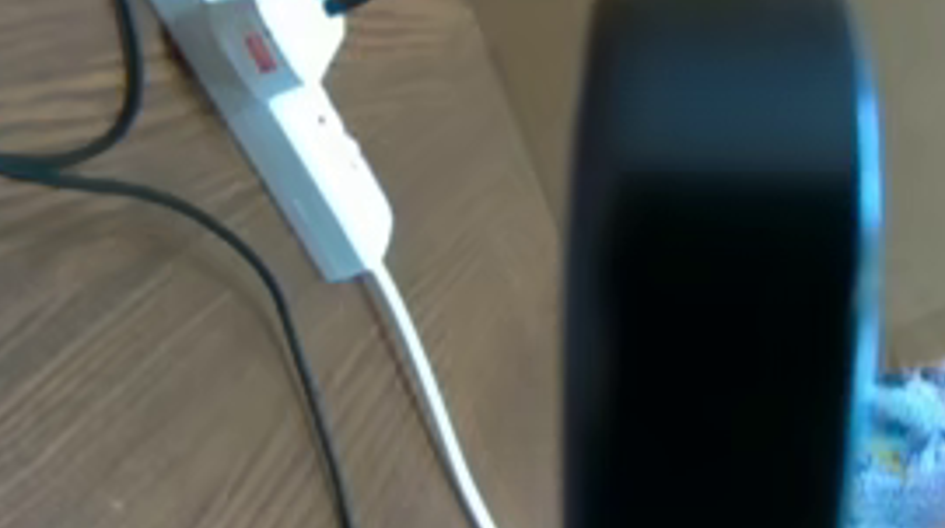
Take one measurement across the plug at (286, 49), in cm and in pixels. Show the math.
Physical size ~ 6.5 cm
Edges: (212, 97), (336, 18)
Apparent size = sqrt((336 - 212)**2 + (97 - 18)**2) = 147 px
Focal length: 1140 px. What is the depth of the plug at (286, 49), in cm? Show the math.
Distance = focal length * physical size / apparent size = 1140 * 6.5 / 147 = 50.4 cm
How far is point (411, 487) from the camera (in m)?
0.574
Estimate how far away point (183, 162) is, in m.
0.469
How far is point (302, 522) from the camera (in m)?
0.475
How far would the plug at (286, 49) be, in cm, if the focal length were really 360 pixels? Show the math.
Distance = focal length * physical size / apparent size = 360 * 6.5 / 147 = 15.9 cm
